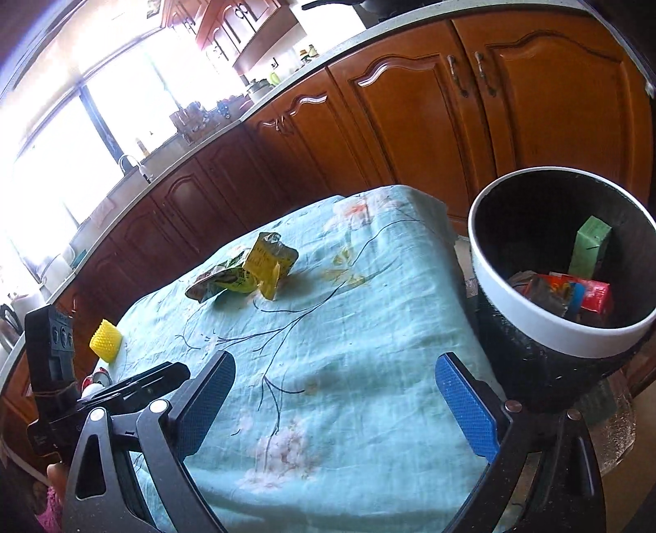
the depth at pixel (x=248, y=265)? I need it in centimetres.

25.7 cm

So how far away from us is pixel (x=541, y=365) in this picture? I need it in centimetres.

12.0 cm

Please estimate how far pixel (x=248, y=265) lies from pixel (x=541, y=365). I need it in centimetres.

27.7 cm

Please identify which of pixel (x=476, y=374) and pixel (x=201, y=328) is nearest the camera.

pixel (x=476, y=374)

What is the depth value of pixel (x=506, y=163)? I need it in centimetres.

47.2 cm

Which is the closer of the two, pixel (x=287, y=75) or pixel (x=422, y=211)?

pixel (x=422, y=211)

